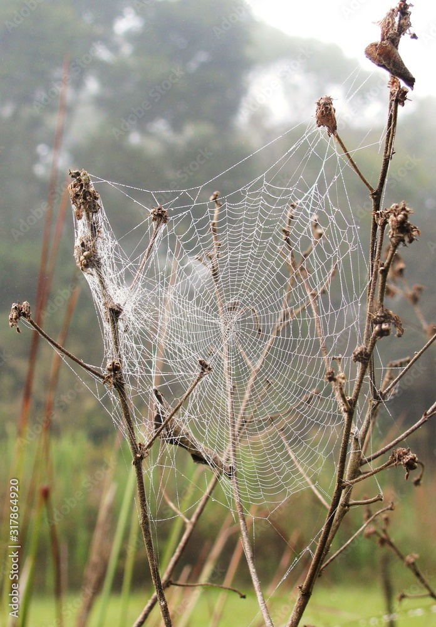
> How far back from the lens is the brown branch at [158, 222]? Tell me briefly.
About 0.484 m from the camera.
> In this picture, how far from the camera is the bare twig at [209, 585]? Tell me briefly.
Close to 0.507 m.
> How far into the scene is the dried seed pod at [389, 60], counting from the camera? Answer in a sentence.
The depth is 0.435 m.
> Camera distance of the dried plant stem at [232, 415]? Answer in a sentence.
It's 0.526 m away.
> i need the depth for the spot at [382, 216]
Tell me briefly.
Approximately 0.435 m.
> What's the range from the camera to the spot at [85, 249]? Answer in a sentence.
I'd estimate 0.446 m.
